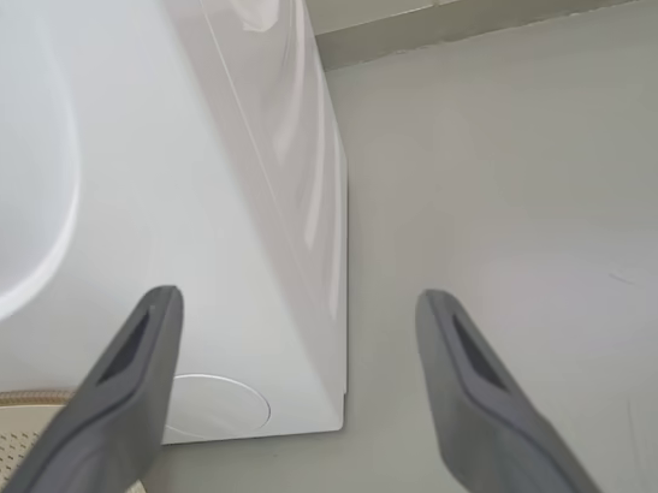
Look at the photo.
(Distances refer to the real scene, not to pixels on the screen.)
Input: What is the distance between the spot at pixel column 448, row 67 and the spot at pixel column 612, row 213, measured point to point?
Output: About 432 millimetres
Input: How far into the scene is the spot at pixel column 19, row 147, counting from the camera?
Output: About 352 millimetres
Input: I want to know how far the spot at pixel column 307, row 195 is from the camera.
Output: About 536 millimetres
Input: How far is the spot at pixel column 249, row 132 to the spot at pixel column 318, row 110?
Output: About 288 millimetres
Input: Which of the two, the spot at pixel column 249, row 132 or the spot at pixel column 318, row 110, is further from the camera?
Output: The spot at pixel column 318, row 110
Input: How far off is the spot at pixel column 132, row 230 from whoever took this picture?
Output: About 375 millimetres
